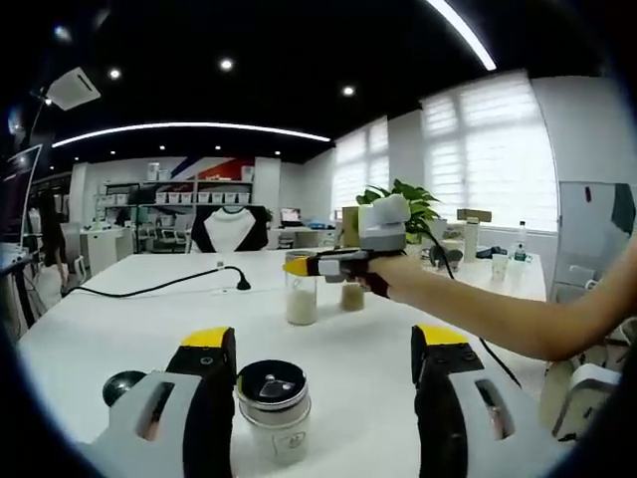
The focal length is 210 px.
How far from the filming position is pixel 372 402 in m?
0.159

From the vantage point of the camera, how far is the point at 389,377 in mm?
197

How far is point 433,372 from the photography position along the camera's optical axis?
2.46 inches

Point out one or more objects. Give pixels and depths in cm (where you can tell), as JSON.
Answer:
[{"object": "black cable", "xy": [159, 287]}, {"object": "glass seasoning bottle", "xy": [276, 410]}, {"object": "white table", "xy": [149, 329]}, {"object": "potted plant", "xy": [419, 212], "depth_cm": 78.7}]

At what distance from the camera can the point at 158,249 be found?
336.5 centimetres

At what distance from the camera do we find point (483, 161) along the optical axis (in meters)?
1.685

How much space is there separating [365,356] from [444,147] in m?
2.646

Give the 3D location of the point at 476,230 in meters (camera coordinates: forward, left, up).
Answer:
(0.821, -0.731, 0.031)

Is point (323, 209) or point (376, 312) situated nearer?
point (376, 312)

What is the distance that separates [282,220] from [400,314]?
304.1 centimetres

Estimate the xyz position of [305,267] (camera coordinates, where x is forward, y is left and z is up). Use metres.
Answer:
(0.287, 0.028, -0.042)

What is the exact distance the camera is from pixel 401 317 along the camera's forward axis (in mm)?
363

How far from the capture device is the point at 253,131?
4122 mm

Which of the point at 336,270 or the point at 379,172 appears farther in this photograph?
the point at 379,172

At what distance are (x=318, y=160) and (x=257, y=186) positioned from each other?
162.2 cm

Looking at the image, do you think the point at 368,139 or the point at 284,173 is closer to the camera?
the point at 368,139

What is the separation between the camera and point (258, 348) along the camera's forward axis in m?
0.254

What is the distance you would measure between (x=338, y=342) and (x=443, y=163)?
101.01 inches
